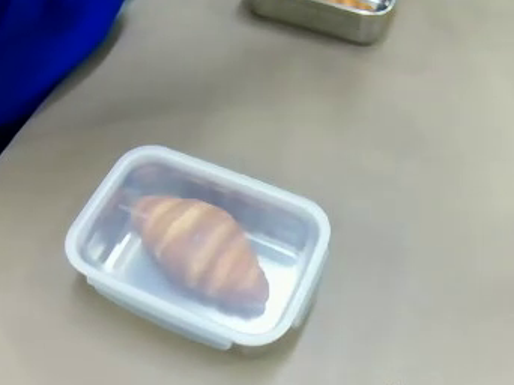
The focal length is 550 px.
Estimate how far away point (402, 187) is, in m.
0.51
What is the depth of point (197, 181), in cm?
45.9
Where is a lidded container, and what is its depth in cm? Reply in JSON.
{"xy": [199, 248], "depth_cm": 43.2}
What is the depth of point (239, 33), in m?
0.63
